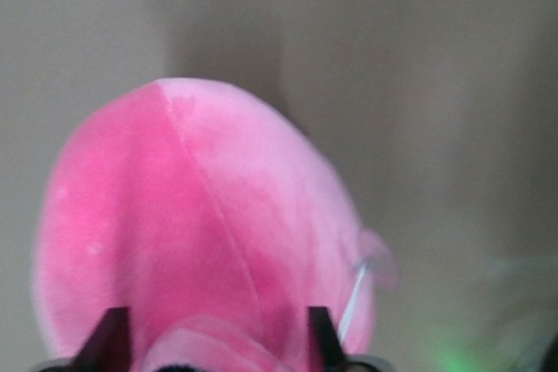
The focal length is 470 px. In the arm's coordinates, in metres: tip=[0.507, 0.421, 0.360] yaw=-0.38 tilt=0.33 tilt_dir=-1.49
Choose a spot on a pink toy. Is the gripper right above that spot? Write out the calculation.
Pink toy: pixel (195, 214)
Spot straight below the gripper: (215, 315)
Error right in the image: about -0.004 m
Error up in the image: about 0.022 m
Image right, in the arm's axes = (cos(yaw), sin(yaw)) = (cos(-0.38), sin(-0.38)) = (0.929, -0.371)
Image up, in the arm's axes = (-sin(yaw), cos(yaw)) = (0.371, 0.929)
Move = error right * image right + error up * image up = -0.004 * (0.929, -0.371) + 0.022 * (0.371, 0.929) = (0.004, 0.022) m
Goal = tip + move = (0.507, 0.421) + (0.004, 0.022) = (0.511, 0.443) m
Distance to move = sqrt(0.004^2 + 0.022^2) = 0.022 m
Lined up (within 0.02 m)? 0.022 >= 0.02, so no
